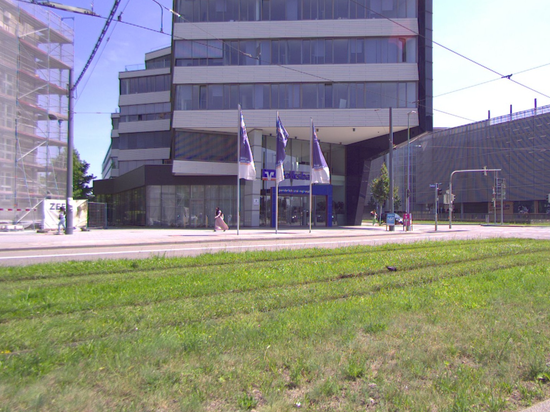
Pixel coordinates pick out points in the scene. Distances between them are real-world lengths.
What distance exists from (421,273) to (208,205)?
29469 millimetres

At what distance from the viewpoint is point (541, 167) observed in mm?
74362

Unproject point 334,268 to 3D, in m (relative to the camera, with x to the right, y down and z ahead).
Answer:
(1.37, 1.39, 8.57)

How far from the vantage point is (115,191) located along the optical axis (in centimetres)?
4902

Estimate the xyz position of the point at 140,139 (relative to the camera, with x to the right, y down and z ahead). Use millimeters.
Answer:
(-18041, -8698, 52940)

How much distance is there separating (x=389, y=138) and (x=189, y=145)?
1710 cm

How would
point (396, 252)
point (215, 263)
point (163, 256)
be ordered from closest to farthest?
1. point (215, 263)
2. point (163, 256)
3. point (396, 252)

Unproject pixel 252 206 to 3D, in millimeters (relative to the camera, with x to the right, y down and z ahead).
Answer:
(-1893, 36, 33387)

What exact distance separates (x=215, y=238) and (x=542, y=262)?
41.8 ft

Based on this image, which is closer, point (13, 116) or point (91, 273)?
point (91, 273)

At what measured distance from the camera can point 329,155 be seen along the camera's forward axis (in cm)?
4240

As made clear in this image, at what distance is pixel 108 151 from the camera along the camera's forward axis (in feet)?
250

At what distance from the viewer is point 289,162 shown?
121 ft

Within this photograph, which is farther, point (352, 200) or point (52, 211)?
point (352, 200)

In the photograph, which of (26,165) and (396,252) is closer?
(396,252)

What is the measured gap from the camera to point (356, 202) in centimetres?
3810

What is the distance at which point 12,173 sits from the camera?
28.8 meters

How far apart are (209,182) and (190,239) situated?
19407 millimetres

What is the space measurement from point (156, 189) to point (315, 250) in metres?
26.9

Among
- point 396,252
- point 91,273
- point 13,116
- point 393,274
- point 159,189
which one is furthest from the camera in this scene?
point 159,189

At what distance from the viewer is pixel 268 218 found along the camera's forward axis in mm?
33692

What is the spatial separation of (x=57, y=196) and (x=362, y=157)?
2626 cm

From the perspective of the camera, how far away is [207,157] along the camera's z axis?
34.2 meters
